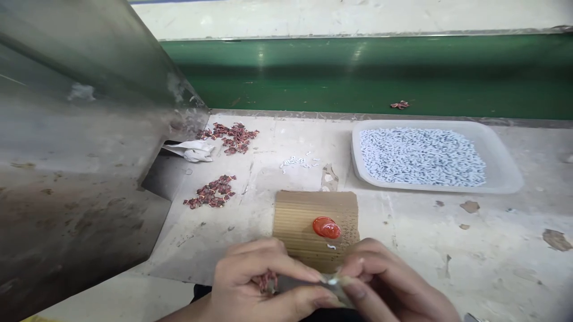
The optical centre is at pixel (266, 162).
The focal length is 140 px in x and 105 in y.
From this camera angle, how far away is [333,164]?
277mm

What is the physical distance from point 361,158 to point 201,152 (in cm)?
28.5

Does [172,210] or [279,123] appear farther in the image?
[279,123]

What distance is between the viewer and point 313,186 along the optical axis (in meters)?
0.263

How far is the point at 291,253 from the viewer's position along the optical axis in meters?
0.220

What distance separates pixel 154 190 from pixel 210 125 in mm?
219

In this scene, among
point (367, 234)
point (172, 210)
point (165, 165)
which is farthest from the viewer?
point (165, 165)

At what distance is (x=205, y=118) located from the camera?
12.86 inches

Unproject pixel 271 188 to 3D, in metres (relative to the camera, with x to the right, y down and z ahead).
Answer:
(0.010, 0.064, 0.267)

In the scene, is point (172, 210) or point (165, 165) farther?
point (165, 165)

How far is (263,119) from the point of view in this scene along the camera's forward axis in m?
0.329

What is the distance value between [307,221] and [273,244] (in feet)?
0.396

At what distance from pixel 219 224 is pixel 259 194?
0.096 metres

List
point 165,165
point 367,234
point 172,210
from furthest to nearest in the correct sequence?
point 165,165
point 172,210
point 367,234

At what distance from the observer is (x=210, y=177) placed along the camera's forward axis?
28.6 cm

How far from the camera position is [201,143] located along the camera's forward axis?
0.918ft

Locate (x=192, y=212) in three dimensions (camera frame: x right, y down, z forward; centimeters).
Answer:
(-13.5, 12.0, 26.0)

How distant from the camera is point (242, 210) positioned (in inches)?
10.07

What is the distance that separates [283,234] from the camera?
0.761 ft

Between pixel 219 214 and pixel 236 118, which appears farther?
pixel 236 118

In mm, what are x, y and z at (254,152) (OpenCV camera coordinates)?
(-25, -31, 301)

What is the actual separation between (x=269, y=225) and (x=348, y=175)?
0.618 ft

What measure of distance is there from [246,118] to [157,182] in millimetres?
266
